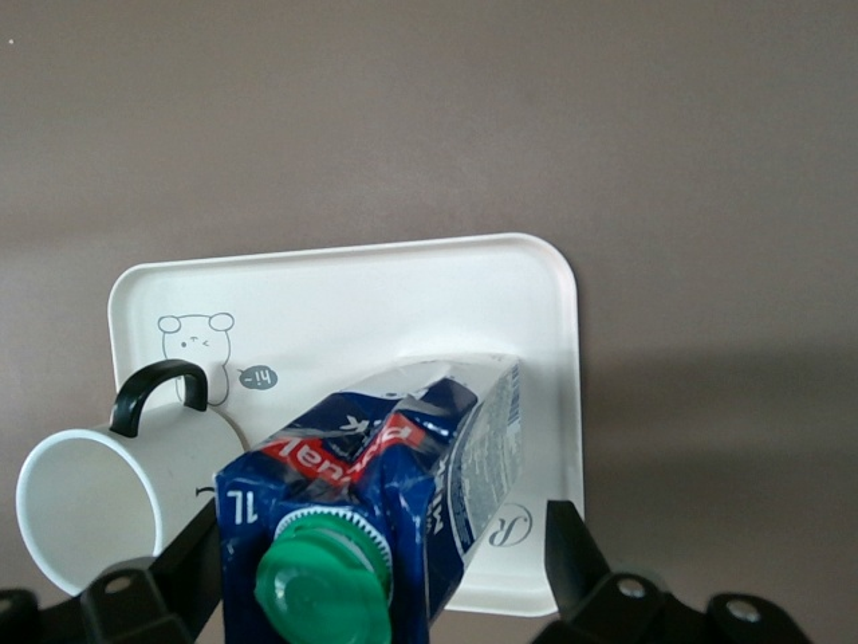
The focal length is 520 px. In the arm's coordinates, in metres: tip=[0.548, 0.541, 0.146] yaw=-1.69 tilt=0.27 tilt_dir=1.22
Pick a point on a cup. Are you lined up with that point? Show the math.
Cup: at (105, 495)
Where the gripper would land: (398, 513)
Offset right in the image: about -0.230 m
Offset up in the image: about -0.054 m, ignoring height (the point only appears above the landing spot because of the viewpoint)
Image right, in the arm's axes = (cos(yaw), sin(yaw)) = (cos(-1.69), sin(-1.69)) = (-0.119, -0.993)
Image up, in the arm's axes = (-sin(yaw), cos(yaw)) = (0.993, -0.119)
Move = offset right * image right + offset up * image up = -0.230 * (-0.119, -0.993) + (-0.054) * (0.993, -0.119) = (-0.026, 0.235) m
New position = tip + move = (0.548, 0.541) + (-0.026, 0.235) = (0.522, 0.776) m
Distance to move = sqrt((-0.026)^2 + 0.235^2) = 0.236 m
Lined up (within 0.02 m)? 0.236 >= 0.02, so no
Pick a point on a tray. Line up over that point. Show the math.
Tray: at (282, 328)
Where the gripper would land: (398, 513)
Offset right in the image: about -0.126 m
Offset up in the image: about 0.049 m
Image right, in the arm's axes = (cos(yaw), sin(yaw)) = (cos(-1.69), sin(-1.69)) = (-0.119, -0.993)
Image up, in the arm's axes = (-sin(yaw), cos(yaw)) = (0.993, -0.119)
Move = offset right * image right + offset up * image up = -0.126 * (-0.119, -0.993) + 0.049 * (0.993, -0.119) = (0.064, 0.119) m
New position = tip + move = (0.548, 0.541) + (0.064, 0.119) = (0.612, 0.660) m
Distance to move = sqrt(0.064^2 + 0.119^2) = 0.135 m
Already lined up (within 0.02 m)? 0.135 >= 0.02, so no
